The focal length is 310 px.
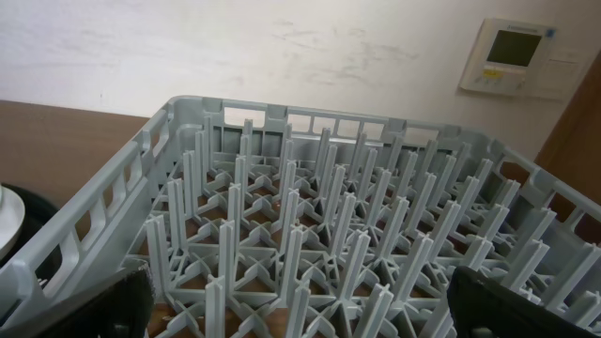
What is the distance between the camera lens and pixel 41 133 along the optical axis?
1.626ft

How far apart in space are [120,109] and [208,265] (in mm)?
459

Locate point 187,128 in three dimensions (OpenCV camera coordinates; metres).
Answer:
(-0.163, -0.059, 0.449)

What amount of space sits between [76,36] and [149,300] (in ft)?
2.051

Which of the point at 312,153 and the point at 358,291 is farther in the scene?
the point at 312,153

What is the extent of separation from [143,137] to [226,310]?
196 millimetres

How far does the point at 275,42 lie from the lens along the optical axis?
1.797 feet

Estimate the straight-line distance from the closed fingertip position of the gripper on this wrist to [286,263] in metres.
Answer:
0.166

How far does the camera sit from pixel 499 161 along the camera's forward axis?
461 mm

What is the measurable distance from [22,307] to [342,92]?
537 millimetres

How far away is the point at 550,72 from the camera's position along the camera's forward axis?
1.917ft

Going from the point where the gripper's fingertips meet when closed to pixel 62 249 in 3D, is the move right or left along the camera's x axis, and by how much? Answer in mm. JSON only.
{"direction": "left", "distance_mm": 161}

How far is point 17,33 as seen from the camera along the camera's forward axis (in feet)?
1.743

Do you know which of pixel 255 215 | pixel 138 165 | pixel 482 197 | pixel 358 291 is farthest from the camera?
pixel 482 197

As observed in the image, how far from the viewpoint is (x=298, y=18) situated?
53.0 cm

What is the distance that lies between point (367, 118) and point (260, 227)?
242 mm

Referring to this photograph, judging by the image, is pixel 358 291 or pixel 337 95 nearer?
pixel 358 291

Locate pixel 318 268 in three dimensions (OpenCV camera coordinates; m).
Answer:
(0.021, 0.101, 0.304)

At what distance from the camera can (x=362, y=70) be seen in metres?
0.575

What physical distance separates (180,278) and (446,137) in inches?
17.54

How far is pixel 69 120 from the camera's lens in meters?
0.551

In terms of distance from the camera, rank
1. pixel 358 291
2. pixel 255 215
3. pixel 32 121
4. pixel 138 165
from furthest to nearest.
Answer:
1. pixel 32 121
2. pixel 255 215
3. pixel 138 165
4. pixel 358 291

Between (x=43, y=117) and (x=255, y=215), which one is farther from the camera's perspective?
(x=43, y=117)

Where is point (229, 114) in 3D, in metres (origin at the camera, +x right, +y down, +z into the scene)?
(-0.136, -0.108, 0.609)

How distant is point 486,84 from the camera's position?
591 mm

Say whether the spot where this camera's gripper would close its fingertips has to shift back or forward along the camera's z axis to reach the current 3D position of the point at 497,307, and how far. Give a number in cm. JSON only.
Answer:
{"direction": "back", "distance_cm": 2.2}

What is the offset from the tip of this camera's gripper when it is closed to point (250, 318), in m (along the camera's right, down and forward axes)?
(-0.038, 0.086, 0.148)
